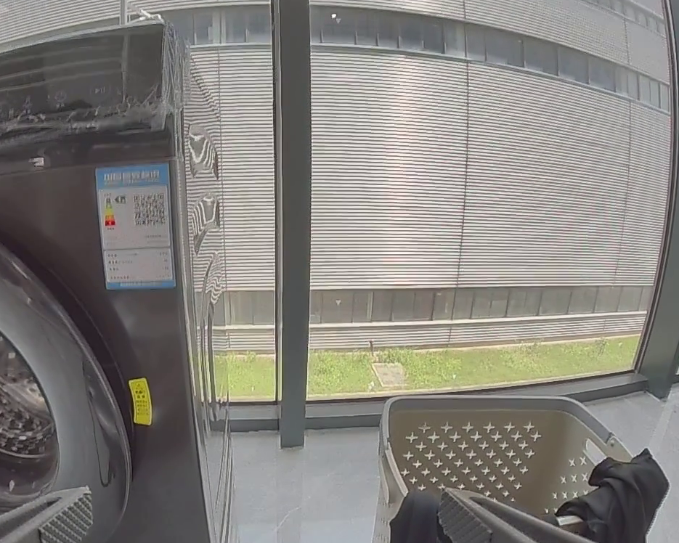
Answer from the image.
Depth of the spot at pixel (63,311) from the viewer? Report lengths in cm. 25.4 centimeters
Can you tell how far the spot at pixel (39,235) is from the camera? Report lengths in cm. 27.2 centimeters
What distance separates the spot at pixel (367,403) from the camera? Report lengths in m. 1.150 meters
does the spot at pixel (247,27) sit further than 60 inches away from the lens no
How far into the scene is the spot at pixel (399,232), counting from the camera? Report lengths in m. 1.061 meters
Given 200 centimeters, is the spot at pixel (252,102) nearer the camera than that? yes
